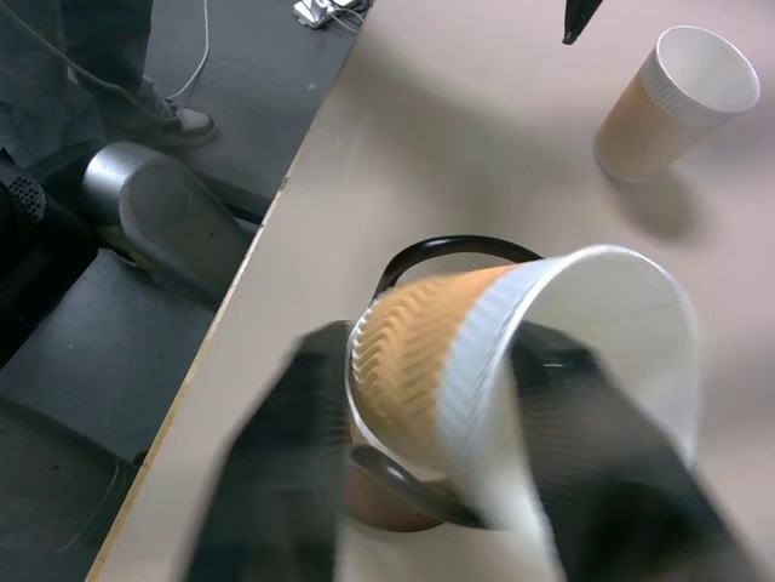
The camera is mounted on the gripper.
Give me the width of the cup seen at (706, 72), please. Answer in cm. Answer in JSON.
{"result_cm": 6.0}

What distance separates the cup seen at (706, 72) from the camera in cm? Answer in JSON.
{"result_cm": 31.0}

